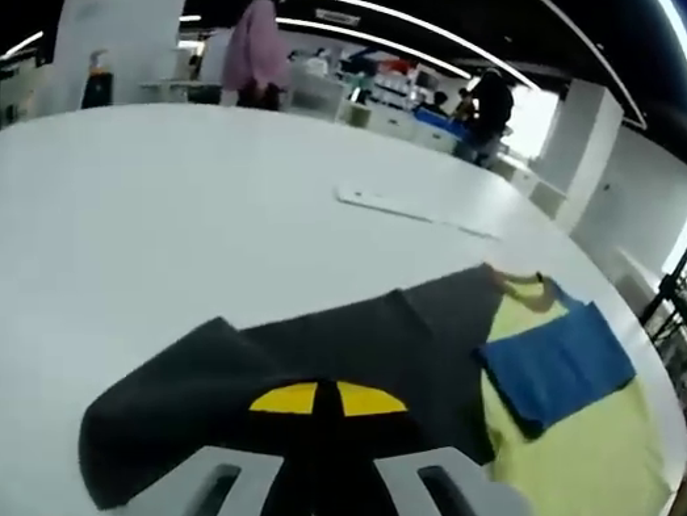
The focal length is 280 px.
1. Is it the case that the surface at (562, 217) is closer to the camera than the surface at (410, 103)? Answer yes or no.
yes
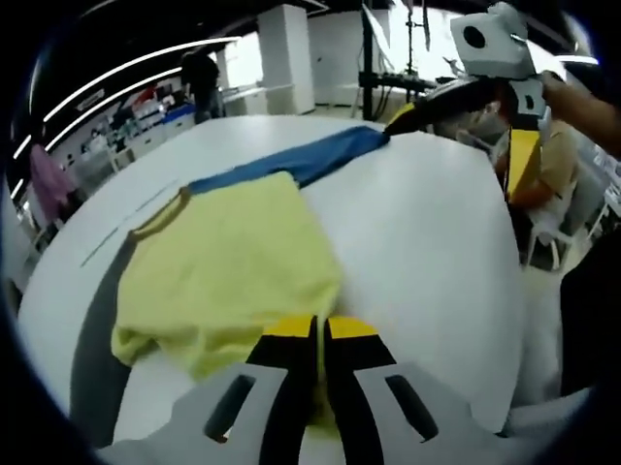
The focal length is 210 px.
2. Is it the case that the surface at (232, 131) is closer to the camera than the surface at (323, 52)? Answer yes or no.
yes
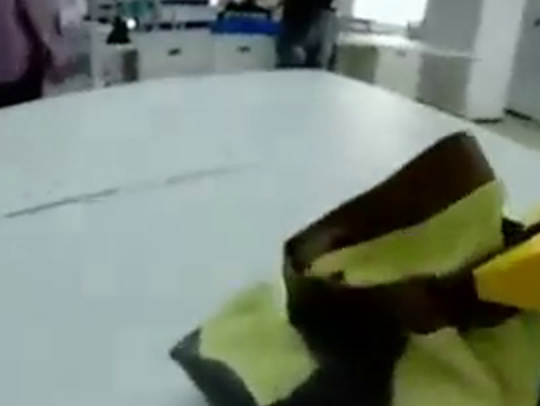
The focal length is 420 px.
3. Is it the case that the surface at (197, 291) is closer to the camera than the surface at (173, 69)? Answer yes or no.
yes
